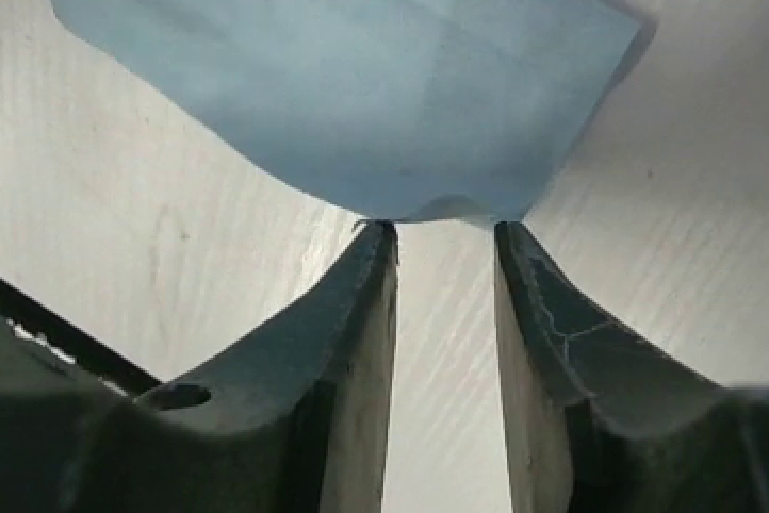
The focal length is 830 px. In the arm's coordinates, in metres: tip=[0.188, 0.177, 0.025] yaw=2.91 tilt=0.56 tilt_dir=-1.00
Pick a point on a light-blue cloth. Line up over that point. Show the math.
Light-blue cloth: pixel (405, 71)
Spot straight below the gripper: (481, 190)
Error right in the picture ≈ -0.016 m
Error up in the picture ≈ 0.023 m
Picture right, in the arm's axes = (cos(yaw), sin(yaw)) = (cos(2.91), sin(2.91)) = (-0.973, 0.230)
Picture up, in the arm's axes = (-sin(yaw), cos(yaw)) = (-0.230, -0.973)
Move = error right × picture right + error up × picture up = -0.016 × (-0.973, 0.230) + 0.023 × (-0.230, -0.973) = (0.010, -0.026) m
New position = tip + move = (0.188, 0.177) + (0.010, -0.026) = (0.198, 0.151) m
Length of the move = √(0.010² + (-0.026)²) = 0.028 m
Lined up to begin with (within 0.02 m)? 0.028 ≥ 0.02, so no
